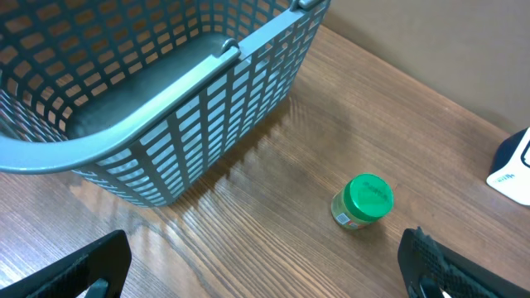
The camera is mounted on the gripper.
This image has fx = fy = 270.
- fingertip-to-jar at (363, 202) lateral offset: Right 14 cm.
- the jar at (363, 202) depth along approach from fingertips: 23 cm.
